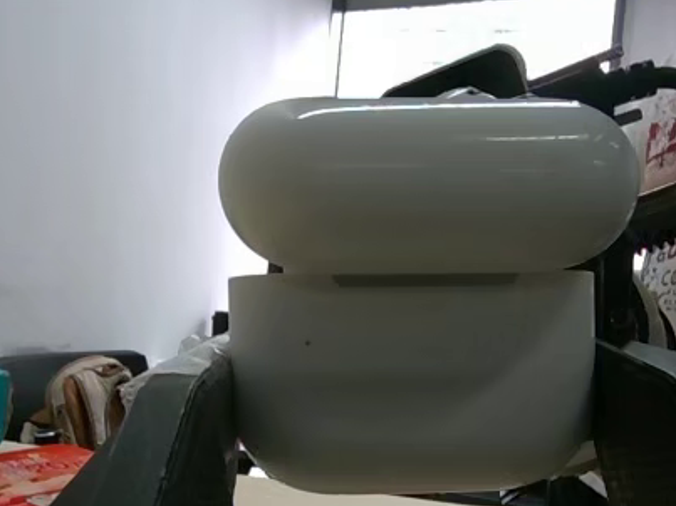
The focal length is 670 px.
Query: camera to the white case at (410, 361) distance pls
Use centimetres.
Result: Approximately 8.9 cm.
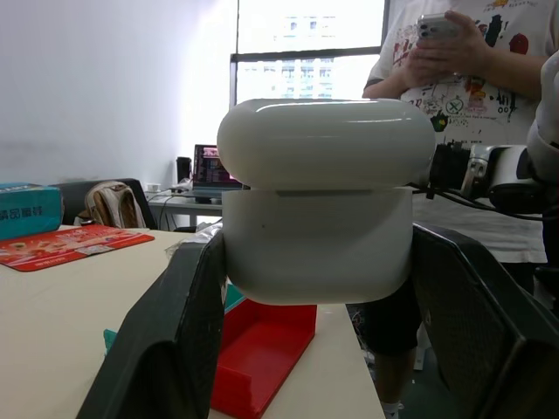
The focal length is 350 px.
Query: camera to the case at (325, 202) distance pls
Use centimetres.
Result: Approximately 8.8 cm.
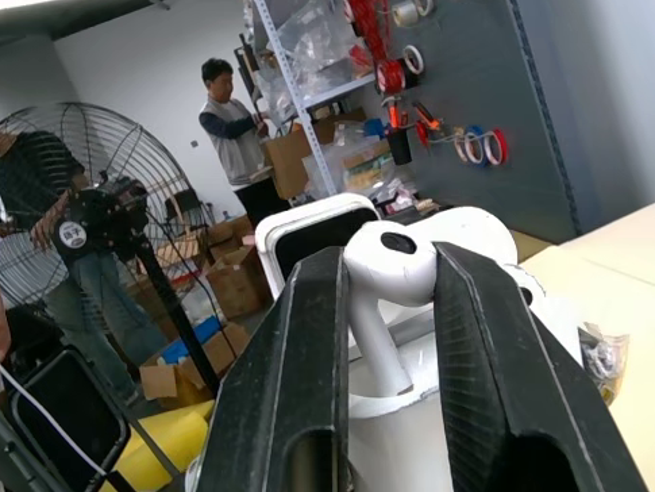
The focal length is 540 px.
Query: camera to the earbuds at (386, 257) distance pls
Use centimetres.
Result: Approximately 9.3 cm.
